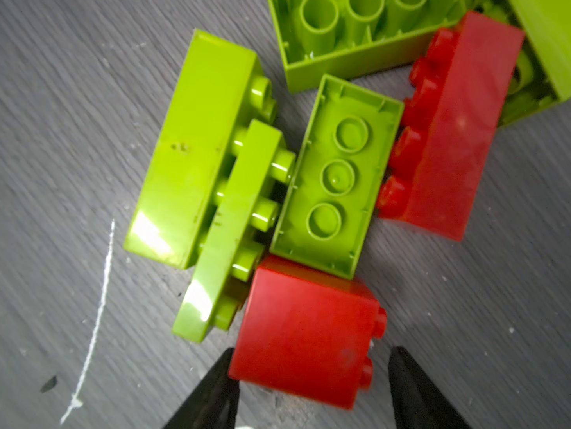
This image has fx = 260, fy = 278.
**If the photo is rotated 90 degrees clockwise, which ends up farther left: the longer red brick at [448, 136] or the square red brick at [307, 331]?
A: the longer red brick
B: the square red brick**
B

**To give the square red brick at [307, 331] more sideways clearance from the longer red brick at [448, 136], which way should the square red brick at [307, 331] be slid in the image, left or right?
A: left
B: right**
A

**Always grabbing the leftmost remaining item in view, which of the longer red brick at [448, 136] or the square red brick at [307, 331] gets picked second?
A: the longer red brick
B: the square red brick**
A

